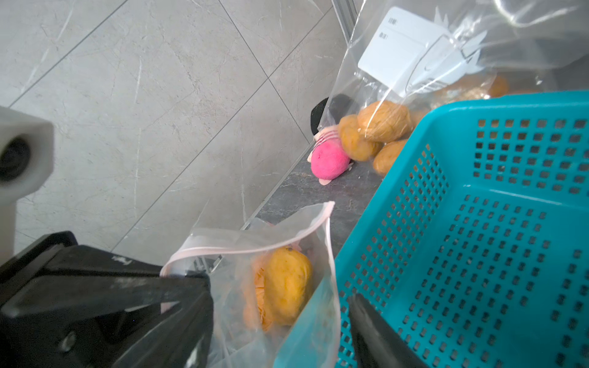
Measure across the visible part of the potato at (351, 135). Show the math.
Actual size ≈ 8.2 cm
Edge pixels: (339, 121), (372, 157)
Size in the image = √((372 − 339)² + (157 − 121)²) = 49 px
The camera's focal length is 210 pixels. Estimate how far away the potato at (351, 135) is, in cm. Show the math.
Distance from the camera = focal length × actual size ÷ size in the image = 210 × 8.2 ÷ 49 = 35.1 cm
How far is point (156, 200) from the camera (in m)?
0.463
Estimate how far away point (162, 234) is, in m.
0.490
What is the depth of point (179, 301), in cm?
11.5
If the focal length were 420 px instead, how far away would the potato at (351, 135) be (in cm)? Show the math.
Distance from the camera = focal length × actual size ÷ size in the image = 420 × 8.2 ÷ 49 = 70.3 cm
